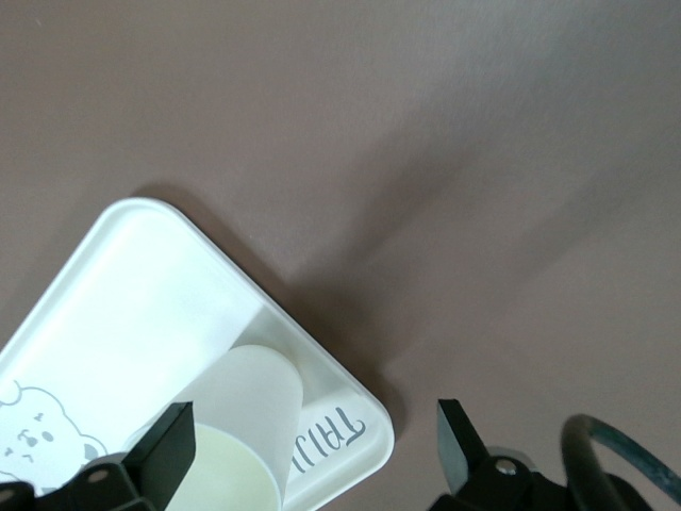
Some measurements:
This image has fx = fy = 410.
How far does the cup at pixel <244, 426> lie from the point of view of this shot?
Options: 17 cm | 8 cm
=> 17 cm
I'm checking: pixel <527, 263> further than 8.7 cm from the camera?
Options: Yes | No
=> Yes
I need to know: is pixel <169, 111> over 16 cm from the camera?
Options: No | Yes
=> Yes
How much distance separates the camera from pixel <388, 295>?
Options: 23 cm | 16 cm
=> 23 cm
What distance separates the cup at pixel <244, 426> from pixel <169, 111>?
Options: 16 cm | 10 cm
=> 16 cm
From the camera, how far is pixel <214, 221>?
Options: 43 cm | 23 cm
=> 23 cm
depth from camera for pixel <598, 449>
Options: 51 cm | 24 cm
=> 24 cm
